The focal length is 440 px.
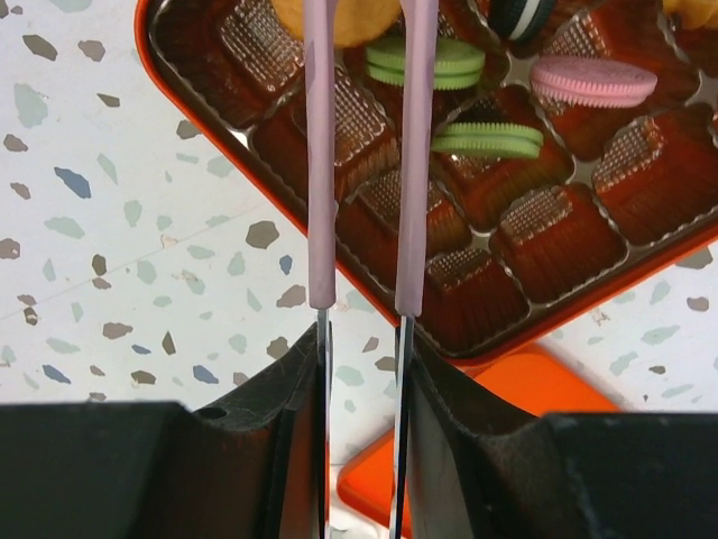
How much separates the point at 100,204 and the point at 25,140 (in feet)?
0.14

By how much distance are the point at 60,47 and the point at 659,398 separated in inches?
14.64

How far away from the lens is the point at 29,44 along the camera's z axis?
0.619 ft

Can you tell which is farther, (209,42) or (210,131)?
(209,42)

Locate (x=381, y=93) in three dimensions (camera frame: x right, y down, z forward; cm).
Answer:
(0.5, -6.7, 16.1)

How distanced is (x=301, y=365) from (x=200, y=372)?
209 millimetres

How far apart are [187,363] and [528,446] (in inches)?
10.90

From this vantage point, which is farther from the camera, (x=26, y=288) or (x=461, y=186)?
(x=26, y=288)

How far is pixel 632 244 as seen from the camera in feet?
0.55

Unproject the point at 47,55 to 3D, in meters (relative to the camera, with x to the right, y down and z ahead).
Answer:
(-0.140, -0.096, 0.191)

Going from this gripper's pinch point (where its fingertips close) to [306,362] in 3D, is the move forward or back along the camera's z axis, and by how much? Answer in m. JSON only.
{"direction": "back", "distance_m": 0.046}

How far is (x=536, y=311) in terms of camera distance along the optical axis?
0.18m

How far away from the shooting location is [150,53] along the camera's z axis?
136 mm

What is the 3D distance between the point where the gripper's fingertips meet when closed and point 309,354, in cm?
4.3

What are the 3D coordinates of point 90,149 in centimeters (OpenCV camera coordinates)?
(-13.4, -6.1, 21.1)

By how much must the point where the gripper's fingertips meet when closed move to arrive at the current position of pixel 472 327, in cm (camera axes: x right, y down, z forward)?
(5.0, 0.6, 5.6)

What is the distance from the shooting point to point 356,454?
316mm

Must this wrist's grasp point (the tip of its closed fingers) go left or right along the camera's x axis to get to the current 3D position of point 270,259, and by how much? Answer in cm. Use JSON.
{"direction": "left", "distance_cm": 5.1}

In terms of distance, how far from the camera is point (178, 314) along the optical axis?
260 mm

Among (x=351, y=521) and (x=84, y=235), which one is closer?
(x=84, y=235)

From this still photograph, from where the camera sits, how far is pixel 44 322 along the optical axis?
10.58 inches

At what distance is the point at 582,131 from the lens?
0.550 ft

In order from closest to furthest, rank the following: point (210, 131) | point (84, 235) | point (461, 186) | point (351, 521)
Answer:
point (210, 131) → point (461, 186) → point (84, 235) → point (351, 521)

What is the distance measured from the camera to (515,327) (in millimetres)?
189

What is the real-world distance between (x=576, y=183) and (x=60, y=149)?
233mm

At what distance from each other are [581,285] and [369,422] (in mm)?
177

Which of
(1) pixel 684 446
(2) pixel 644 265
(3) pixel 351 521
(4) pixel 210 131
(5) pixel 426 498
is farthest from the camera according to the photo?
(3) pixel 351 521
